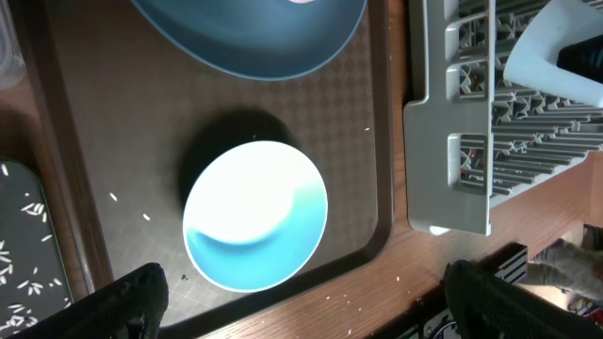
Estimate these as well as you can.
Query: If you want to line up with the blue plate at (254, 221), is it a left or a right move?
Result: left
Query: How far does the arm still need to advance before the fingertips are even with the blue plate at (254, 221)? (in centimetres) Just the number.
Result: 16.4
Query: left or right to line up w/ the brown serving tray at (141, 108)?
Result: left
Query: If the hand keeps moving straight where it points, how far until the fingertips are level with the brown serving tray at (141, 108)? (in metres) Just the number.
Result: 0.151
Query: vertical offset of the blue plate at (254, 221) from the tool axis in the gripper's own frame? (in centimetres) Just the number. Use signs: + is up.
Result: -9.6
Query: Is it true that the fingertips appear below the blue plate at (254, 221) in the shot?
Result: yes
